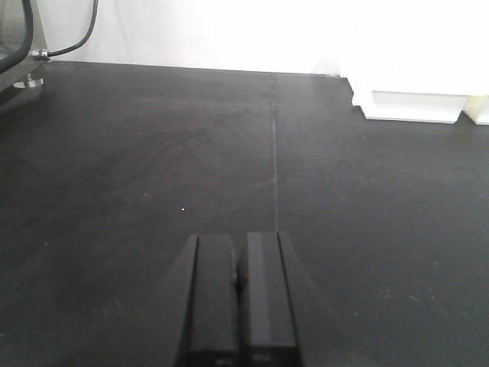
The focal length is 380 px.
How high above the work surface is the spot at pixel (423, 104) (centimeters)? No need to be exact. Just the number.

3

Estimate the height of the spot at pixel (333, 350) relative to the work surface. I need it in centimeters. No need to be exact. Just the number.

17

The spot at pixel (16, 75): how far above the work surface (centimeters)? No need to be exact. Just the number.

3

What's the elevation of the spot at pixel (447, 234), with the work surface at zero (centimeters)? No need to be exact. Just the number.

0

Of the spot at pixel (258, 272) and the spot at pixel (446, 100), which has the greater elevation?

spot at pixel (258, 272)

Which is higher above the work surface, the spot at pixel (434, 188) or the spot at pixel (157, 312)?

spot at pixel (157, 312)

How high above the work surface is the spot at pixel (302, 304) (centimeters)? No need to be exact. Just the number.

17

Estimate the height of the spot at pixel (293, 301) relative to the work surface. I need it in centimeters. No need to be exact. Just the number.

17

